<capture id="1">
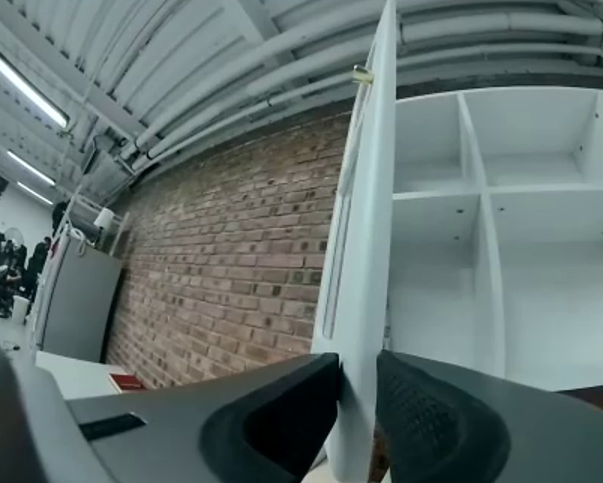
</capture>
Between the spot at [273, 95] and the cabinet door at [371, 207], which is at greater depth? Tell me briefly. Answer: The spot at [273, 95] is the farther one.
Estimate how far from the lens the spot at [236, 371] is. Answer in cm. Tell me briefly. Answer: I'd say 82 cm.
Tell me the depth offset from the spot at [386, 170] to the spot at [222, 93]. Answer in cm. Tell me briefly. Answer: About 155 cm.
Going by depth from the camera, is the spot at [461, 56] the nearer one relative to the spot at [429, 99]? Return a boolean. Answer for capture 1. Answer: false
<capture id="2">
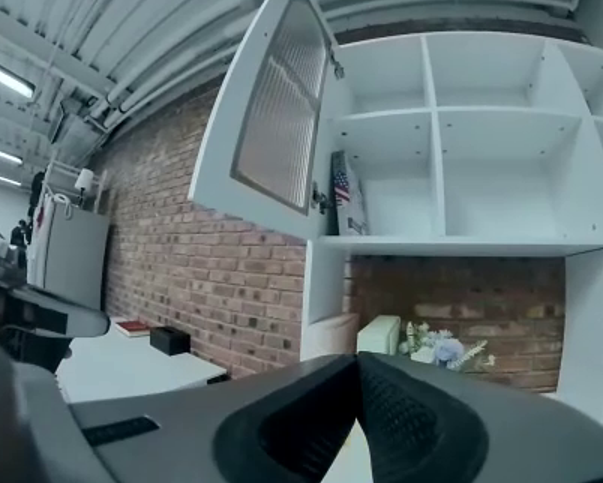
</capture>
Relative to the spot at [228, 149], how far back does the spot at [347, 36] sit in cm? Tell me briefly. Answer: About 71 cm.
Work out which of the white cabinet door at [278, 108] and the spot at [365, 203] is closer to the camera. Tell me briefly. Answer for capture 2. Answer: the white cabinet door at [278, 108]
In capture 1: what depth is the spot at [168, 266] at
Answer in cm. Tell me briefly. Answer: 140 cm or so.
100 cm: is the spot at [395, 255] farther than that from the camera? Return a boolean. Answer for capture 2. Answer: false
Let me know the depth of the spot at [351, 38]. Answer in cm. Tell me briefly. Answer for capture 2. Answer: Estimated at 100 cm.
